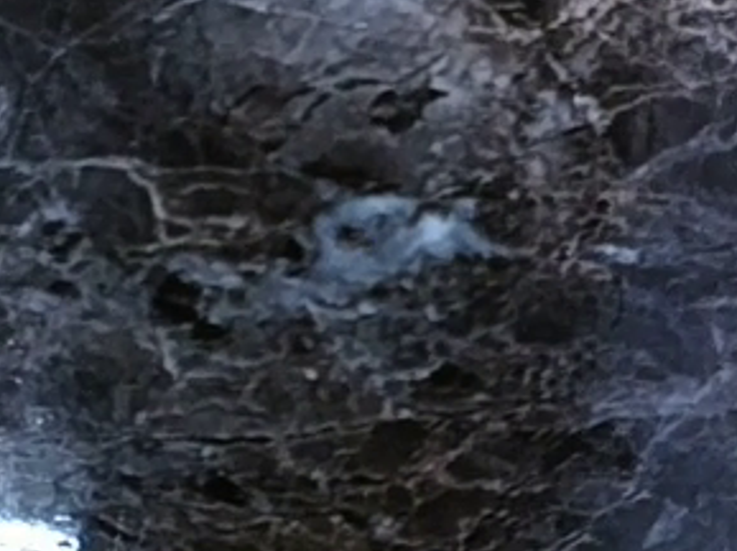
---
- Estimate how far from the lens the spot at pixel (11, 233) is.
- roughly 0.084 meters
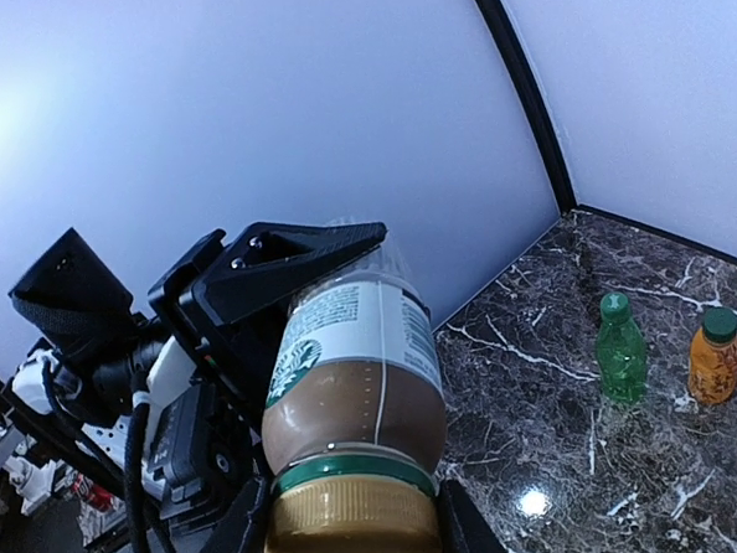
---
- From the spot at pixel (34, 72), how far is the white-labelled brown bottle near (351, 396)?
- roughly 0.591 meters
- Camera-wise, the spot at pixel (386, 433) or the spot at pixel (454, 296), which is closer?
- the spot at pixel (386, 433)
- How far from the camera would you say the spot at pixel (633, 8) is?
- roughly 0.405 meters
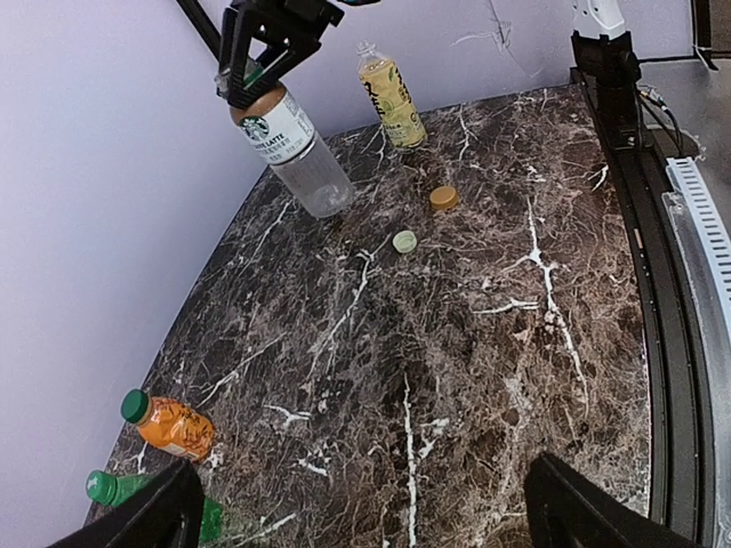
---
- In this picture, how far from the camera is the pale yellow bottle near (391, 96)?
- roughly 0.584 meters
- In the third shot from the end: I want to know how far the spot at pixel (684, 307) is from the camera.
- roughly 0.091 meters
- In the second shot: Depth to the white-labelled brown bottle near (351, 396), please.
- roughly 0.098 meters
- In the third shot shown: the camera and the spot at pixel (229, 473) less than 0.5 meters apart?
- yep
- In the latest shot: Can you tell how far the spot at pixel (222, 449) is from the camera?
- roughly 0.431 meters
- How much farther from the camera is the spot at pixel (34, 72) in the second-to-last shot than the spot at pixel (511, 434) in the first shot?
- 0.293 meters
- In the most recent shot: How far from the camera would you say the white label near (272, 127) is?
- roughly 0.297 meters
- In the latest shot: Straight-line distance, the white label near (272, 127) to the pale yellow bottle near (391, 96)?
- roughly 0.354 meters
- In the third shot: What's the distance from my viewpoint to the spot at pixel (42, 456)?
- roughly 0.428 meters
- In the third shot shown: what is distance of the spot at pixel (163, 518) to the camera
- roughly 0.071 meters
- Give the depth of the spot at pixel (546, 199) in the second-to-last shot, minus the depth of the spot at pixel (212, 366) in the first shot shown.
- 0.707 meters
